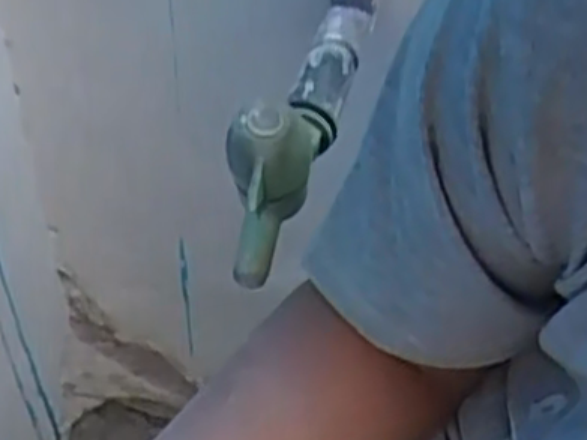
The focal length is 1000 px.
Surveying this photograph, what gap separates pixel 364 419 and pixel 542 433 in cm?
8.0

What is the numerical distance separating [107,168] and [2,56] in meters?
0.137

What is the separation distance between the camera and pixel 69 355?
98.4cm

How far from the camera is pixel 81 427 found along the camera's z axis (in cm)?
105.2

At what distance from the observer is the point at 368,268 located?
1.238 feet

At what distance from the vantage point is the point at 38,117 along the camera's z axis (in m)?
0.771

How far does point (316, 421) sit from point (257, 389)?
0.090ft

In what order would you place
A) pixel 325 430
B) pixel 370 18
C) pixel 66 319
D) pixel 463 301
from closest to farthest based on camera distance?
1. pixel 463 301
2. pixel 325 430
3. pixel 370 18
4. pixel 66 319

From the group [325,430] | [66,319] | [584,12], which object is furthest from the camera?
[66,319]

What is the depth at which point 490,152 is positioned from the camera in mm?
263

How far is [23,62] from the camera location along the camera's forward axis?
0.730 metres

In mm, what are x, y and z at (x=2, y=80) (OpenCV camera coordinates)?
(-213, -102, 732)

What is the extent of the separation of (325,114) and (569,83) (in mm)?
291

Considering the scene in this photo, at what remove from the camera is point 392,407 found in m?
0.434

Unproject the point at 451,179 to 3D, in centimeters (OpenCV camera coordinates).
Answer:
(4.6, -1.2, 29.2)

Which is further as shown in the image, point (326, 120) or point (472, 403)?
point (326, 120)

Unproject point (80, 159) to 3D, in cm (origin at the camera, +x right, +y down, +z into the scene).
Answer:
(-17.2, -4.9, 81.0)

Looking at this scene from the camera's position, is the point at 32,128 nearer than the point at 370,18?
No

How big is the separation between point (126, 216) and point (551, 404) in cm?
52.9

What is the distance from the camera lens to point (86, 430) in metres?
1.056

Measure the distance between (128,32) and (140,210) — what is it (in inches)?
7.38

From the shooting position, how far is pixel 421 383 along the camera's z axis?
0.439 m

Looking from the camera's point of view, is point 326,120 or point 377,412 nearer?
point 377,412
